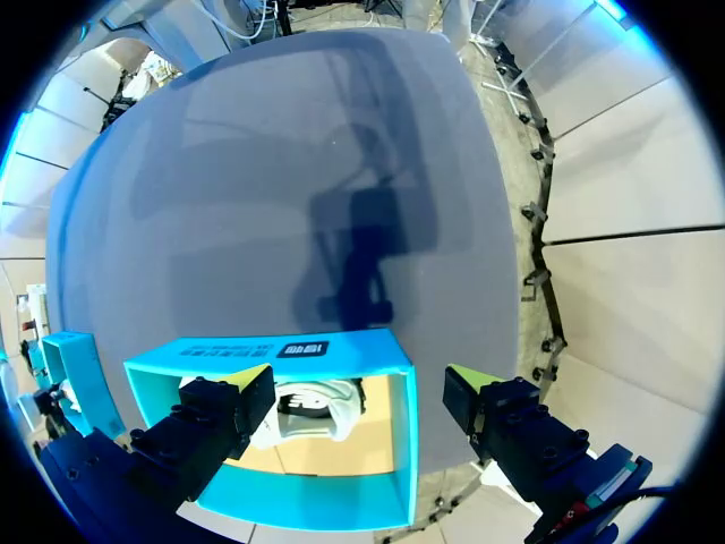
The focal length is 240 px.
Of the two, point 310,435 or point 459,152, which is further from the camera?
point 459,152

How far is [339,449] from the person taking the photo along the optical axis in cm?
33.7

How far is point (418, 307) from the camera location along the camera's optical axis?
1.115ft

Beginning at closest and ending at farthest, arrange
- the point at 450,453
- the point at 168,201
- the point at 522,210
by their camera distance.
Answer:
the point at 168,201, the point at 450,453, the point at 522,210

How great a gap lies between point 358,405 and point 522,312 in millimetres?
1317

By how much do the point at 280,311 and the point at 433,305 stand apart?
224 mm

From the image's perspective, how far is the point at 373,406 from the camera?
33.7 cm

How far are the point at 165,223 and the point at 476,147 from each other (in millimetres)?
570

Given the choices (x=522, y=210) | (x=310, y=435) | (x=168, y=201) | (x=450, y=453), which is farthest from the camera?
(x=522, y=210)

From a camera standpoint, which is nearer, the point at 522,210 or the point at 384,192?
the point at 384,192

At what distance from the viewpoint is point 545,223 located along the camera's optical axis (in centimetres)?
103.4

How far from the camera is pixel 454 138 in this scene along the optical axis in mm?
337

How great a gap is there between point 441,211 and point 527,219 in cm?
121.6

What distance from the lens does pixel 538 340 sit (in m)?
1.178

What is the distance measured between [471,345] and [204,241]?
1.515 feet

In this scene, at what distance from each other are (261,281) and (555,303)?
63.97 inches

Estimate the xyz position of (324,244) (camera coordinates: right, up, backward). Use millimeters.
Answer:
(-51, 46, -333)

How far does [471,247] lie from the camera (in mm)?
341

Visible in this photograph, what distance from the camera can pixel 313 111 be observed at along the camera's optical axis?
0.327m

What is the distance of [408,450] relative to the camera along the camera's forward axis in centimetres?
21.5

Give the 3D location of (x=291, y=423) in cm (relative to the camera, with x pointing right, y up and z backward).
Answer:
(-8.9, -18.8, -25.8)

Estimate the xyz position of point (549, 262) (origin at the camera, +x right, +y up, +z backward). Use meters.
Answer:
(1.036, 0.081, -1.011)
